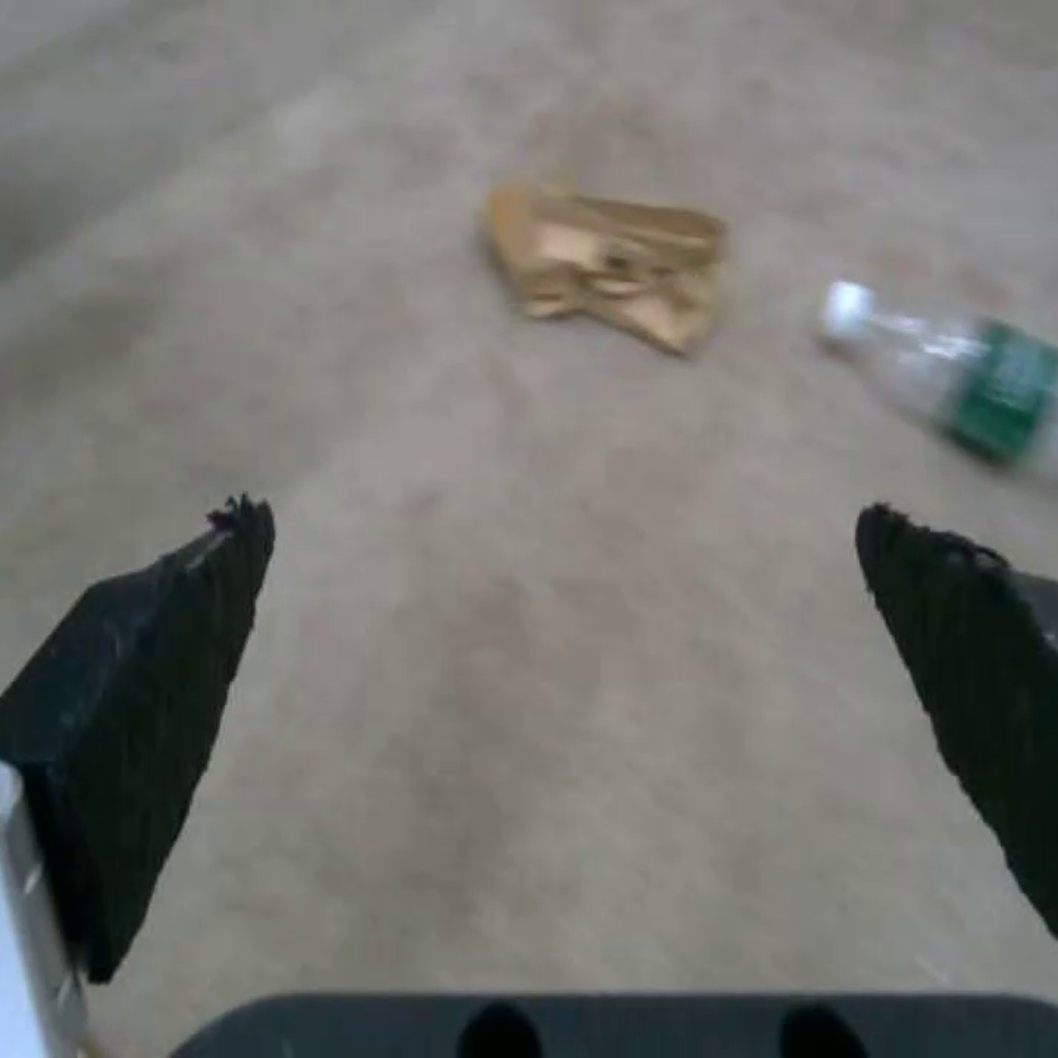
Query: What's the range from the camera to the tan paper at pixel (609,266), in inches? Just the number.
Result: 20.0
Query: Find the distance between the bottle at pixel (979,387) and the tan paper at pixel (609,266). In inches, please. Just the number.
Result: 9.8
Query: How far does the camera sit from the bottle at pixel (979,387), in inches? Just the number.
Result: 18.4
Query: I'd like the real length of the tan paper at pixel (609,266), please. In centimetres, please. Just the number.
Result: 16.6
